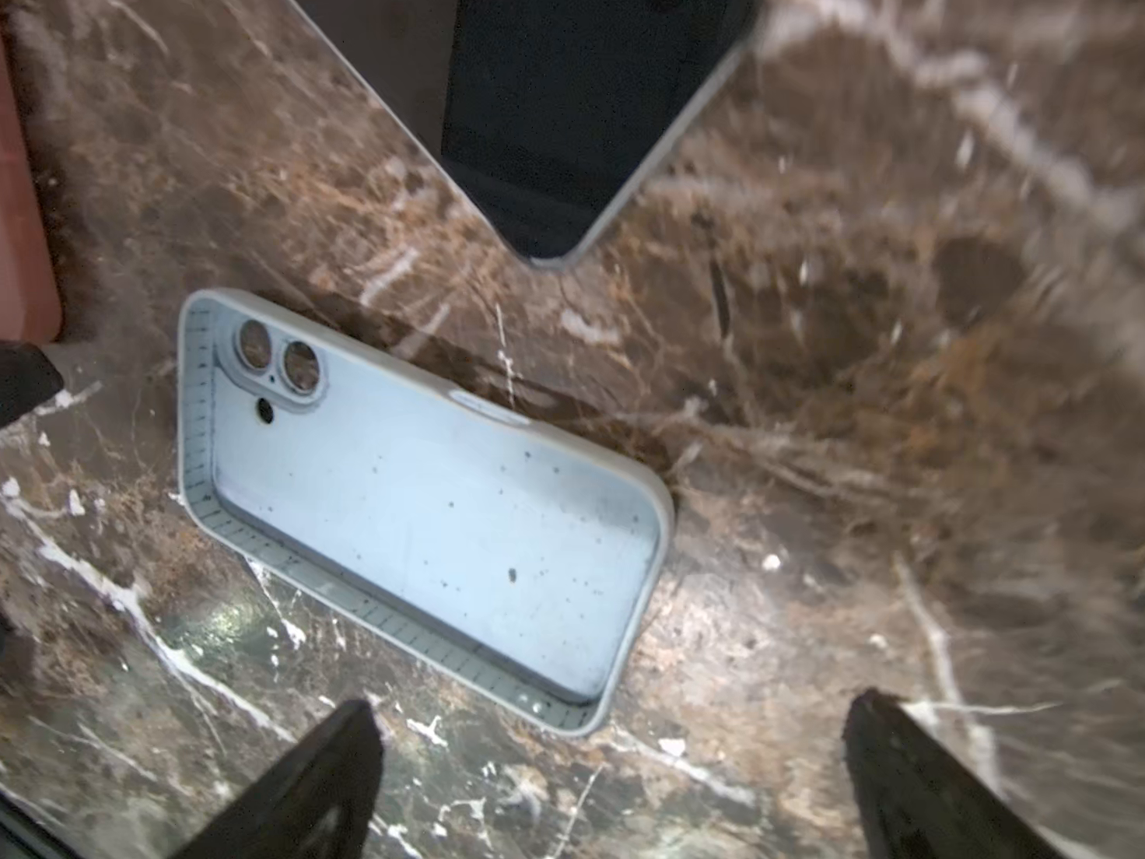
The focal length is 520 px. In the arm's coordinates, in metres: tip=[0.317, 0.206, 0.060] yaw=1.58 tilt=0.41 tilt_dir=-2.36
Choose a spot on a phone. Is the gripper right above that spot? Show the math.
Phone: at (545, 73)
Spot straight below the gripper: (658, 606)
Offset right in the image: about -0.023 m
Offset up in the image: about 0.116 m
Image right, in the arm's axes = (cos(yaw), sin(yaw)) = (cos(1.58), sin(1.58)) = (-0.009, 1.000)
Image up, in the arm's axes = (-sin(yaw), cos(yaw)) = (-1.000, -0.009)
Move = offset right * image right + offset up * image up = -0.023 * (-0.009, 1.000) + 0.116 * (-1.000, -0.009) = (-0.116, -0.024) m
Goal = tip + move = (0.317, 0.206) + (-0.116, -0.024) = (0.201, 0.182) m
Distance to move = sqrt((-0.116)^2 + (-0.024)^2) = 0.118 m
Lined up (within 0.02 m)? 0.118 >= 0.02, so no
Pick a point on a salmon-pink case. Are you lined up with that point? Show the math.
Salmon-pink case: at (5, 300)
Spot straight below the gripper: (658, 606)
Offset right in the image: about -0.215 m
Offset up in the image: about 0.076 m
Image right, in the arm's axes = (cos(yaw), sin(yaw)) = (cos(1.58), sin(1.58)) = (-0.009, 1.000)
Image up, in the arm's axes = (-sin(yaw), cos(yaw)) = (-1.000, -0.009)
Move = offset right * image right + offset up * image up = -0.215 * (-0.009, 1.000) + 0.076 * (-1.000, -0.009) = (-0.074, -0.216) m
Goal = tip + move = (0.317, 0.206) + (-0.074, -0.216) = (0.243, -0.010) m
Distance to move = sqrt((-0.074)^2 + (-0.216)^2) = 0.228 m
Lined up (within 0.02 m)? 0.228 >= 0.02, so no
